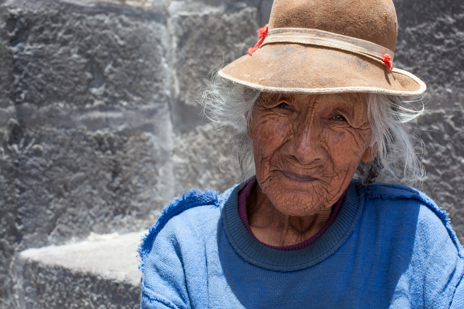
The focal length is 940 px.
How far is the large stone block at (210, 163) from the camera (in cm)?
147.0
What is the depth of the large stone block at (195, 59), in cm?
142.7
